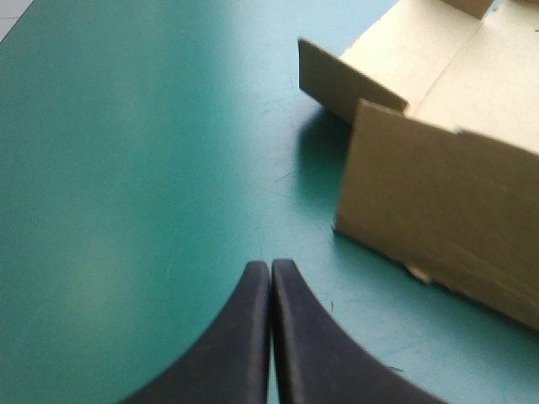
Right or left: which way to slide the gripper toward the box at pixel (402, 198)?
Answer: right
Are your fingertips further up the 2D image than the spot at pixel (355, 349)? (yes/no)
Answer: yes
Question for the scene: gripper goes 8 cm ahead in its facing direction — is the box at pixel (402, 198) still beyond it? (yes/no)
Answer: yes
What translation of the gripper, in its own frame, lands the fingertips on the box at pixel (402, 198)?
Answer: 8.8 cm right; 3.4 cm down; 14.6 cm forward
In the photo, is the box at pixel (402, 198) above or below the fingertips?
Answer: above
